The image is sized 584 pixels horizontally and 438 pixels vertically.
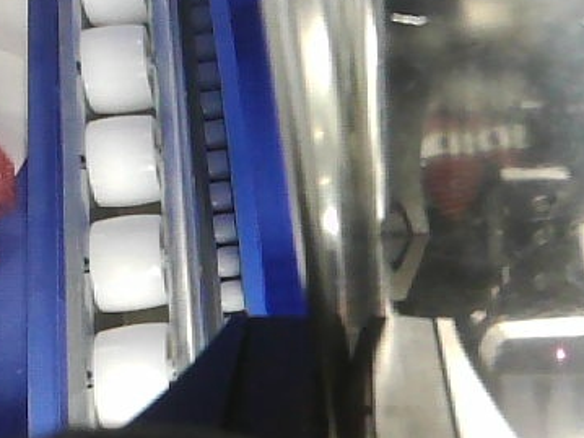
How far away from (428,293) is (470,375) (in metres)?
0.074

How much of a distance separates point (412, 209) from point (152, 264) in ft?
0.388

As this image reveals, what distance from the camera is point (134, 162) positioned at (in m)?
0.266

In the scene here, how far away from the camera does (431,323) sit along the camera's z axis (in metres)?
0.116

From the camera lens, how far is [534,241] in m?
0.195

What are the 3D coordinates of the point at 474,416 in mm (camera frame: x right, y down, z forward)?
(21, 23, 93)

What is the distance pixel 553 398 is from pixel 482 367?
25 millimetres

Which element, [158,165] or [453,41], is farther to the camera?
[158,165]

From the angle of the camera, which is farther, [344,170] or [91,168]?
[91,168]

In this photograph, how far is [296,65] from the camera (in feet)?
0.372

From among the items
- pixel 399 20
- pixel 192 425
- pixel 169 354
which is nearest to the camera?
pixel 192 425

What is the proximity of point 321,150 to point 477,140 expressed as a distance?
0.074 m

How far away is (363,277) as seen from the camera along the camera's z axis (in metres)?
0.125

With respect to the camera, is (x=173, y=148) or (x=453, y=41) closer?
(x=453, y=41)

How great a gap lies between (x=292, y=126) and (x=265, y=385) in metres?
0.037

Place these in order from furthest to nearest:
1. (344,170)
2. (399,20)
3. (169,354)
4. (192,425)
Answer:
(169,354) → (399,20) → (344,170) → (192,425)

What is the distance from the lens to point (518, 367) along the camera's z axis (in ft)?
0.662

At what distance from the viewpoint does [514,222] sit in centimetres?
19.3

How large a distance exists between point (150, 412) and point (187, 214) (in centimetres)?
18.6

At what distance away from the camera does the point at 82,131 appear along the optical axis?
27.3 cm

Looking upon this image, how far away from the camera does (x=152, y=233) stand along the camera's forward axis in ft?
0.853

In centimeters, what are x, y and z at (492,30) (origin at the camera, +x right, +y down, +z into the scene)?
(4.5, -4.2, 17.7)

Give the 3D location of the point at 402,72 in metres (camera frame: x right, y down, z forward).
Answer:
(0.023, -0.030, 0.164)
